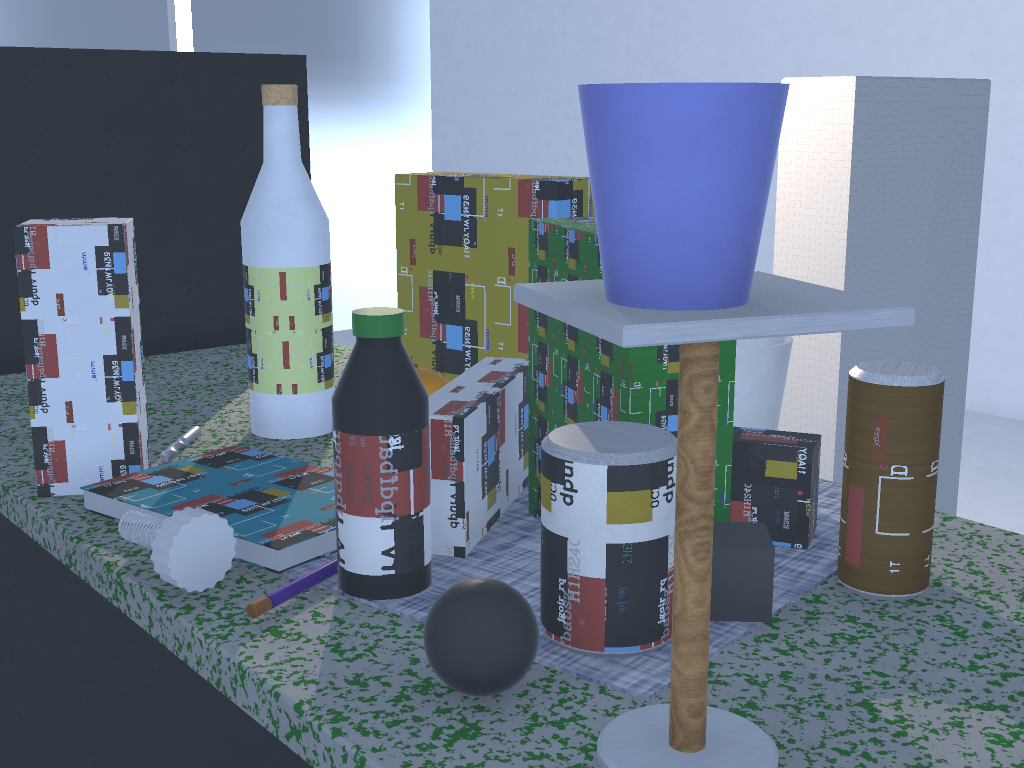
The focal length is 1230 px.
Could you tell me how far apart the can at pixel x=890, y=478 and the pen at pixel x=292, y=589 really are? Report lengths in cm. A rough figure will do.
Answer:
~35 cm.
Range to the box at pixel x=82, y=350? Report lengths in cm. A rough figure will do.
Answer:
~89 cm.
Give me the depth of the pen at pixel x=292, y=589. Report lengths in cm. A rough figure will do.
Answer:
~71 cm.
